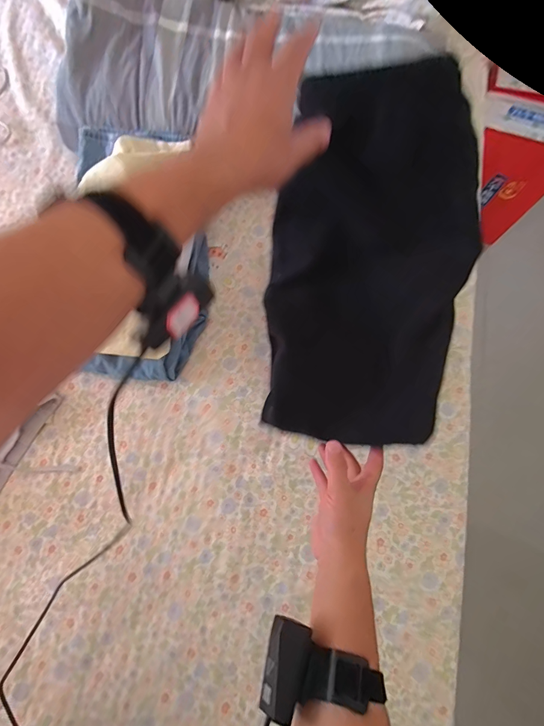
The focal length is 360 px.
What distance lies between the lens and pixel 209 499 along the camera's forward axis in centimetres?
63.2

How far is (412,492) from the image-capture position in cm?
63.0

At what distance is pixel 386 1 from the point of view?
0.703 metres

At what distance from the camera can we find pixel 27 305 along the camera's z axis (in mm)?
173

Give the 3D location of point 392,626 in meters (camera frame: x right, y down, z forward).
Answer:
(0.187, 0.412, 0.562)

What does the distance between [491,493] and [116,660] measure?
5.990ft

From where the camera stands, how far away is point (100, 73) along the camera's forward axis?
0.691 m

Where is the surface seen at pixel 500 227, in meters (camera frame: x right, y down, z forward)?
(0.773, -0.457, 1.219)

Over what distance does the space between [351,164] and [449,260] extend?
0.163m

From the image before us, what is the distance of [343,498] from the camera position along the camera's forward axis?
1.256 feet

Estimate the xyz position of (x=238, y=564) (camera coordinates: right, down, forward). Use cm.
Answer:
(-5.7, 33.6, 60.1)

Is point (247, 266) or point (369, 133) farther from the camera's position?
point (247, 266)

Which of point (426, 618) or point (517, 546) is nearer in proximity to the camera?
point (426, 618)

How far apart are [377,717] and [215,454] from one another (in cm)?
42.4

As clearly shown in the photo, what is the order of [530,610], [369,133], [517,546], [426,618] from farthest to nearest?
[517,546]
[530,610]
[426,618]
[369,133]

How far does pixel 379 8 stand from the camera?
715mm

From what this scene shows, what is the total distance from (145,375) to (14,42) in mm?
900

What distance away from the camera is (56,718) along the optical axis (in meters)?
0.545

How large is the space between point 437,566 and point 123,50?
111.2 centimetres

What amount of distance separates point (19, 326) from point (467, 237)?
43.9 centimetres

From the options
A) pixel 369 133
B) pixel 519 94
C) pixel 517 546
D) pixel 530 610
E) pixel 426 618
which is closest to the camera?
pixel 369 133

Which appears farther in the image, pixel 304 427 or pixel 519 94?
pixel 519 94

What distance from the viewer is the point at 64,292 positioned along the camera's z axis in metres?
0.182
